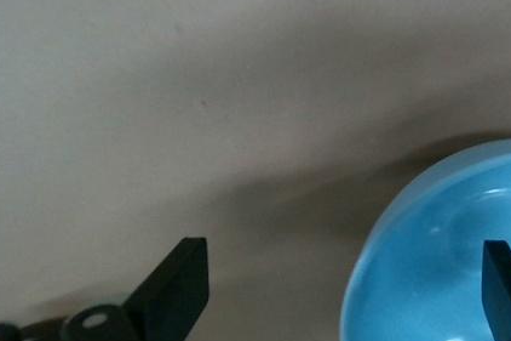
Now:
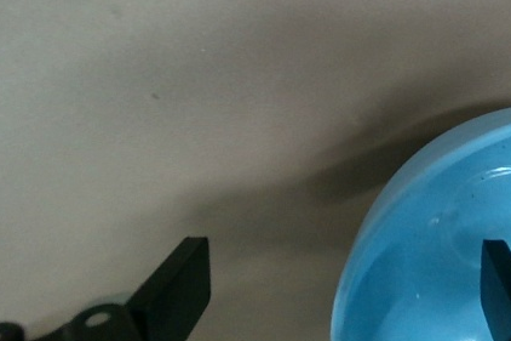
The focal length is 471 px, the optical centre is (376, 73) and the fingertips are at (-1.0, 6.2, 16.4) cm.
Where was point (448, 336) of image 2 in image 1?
[439, 333]
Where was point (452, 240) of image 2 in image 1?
[449, 250]
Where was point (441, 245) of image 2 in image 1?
[439, 254]
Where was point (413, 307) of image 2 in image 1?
[412, 308]
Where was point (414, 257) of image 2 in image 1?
[415, 263]
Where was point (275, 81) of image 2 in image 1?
[307, 97]
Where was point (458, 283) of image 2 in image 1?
[453, 287]
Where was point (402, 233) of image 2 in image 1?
[406, 241]
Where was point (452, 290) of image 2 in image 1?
[447, 294]
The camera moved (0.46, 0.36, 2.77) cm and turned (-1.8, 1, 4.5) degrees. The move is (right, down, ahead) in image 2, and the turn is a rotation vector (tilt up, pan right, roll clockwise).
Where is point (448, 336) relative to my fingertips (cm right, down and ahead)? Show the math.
Match in image 1: (439, 333)
Lens distortion: small
Corrected for the turn = (439, 333) rotated by (1.8, -1, -4.5) degrees = (449, 308)
Disparity in y = 308 − 336 = -28 px
Pixels from centre = 308 − 73 = 235 px
Depth = (focal length × move down − pixels from centre × move ahead) ÷ disparity = (471 × 0.36 − 235 × 2.77) ÷ (-28) = (169.56 − 650.95) ÷ (-28) = -481.39 ÷ (-28) = 17.2 cm
Right of the camera = (x − centre x) × depth ÷ focal length = (448 − 376) × 17.2 ÷ 471 = 2.6 cm
Down from the camera = (y − centre y) × depth ÷ focal length = (336 − 73) × 17.2 ÷ 471 = 9.6 cm
From the fingertips = (right, down, depth) − fingertips = (2.6, 9.6, 17.2) − (-1.0, 6.2, 16.4) = (3.6, 3.4, 0.8) cm
Is that point where the fingertips would close? no
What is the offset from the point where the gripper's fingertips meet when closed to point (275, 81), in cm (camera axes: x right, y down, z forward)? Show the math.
Match in image 1: (307, 97)
Lens distortion: small
Corrected for the turn = (307, 97) rotated by (1.8, -1, -4.5) degrees = (300, 88)
Disparity in x = 300 − 275 = 25 px
Pixels from centre = 300 − 376 = -76 px
Depth = (focal length × move right − pixels from centre × move ahead) ÷ disparity = (471 × 0.46 − (-76) × 2.77) ÷ 25 = (216.66 − (-210.52)) ÷ 25 = 427.18 ÷ 25 = 17.1 cm
Right of the camera = (x − centre x) × depth ÷ focal length = (275 − 376) × 17.1 ÷ 471 = -3.7 cm
Down from the camera = (y − centre y) × depth ÷ focal length = (81 − 73) × 17.1 ÷ 471 = 0.3 cm
From the fingertips = (right, down, depth) − fingertips = (-3.7, 0.3, 17.1) − (-1.0, 6.2, 16.4) = (-2.7, -5.9, 0.7) cm
Is that point where the fingertips would close? no
